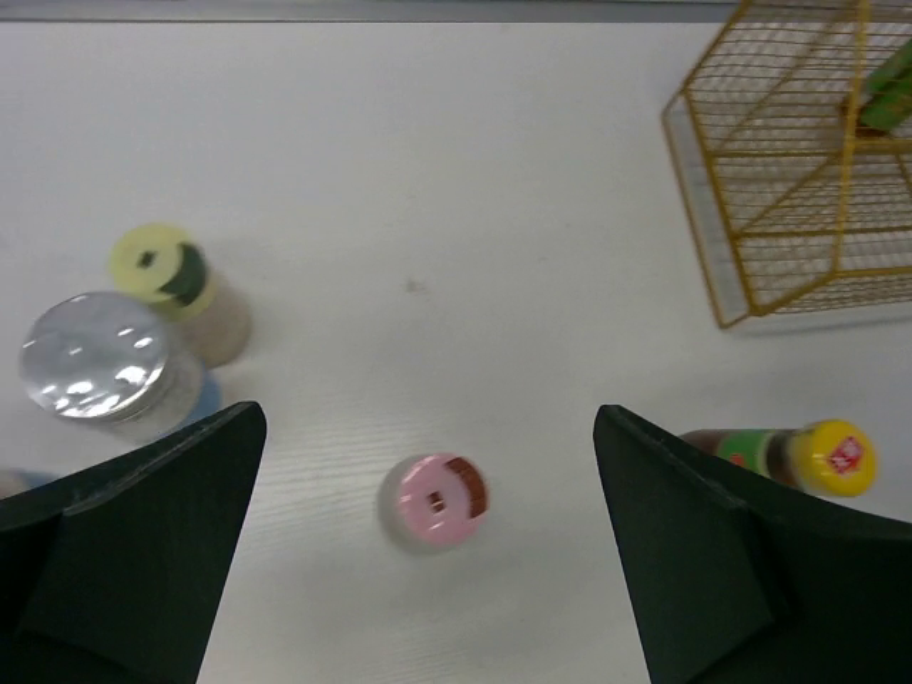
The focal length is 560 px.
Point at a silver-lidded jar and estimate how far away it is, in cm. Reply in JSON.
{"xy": [103, 364], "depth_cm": 23.4}
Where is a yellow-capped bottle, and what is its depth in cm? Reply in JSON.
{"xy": [828, 459], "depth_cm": 23.8}
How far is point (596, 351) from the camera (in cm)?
43.3
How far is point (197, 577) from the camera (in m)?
0.110
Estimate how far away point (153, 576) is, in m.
0.094
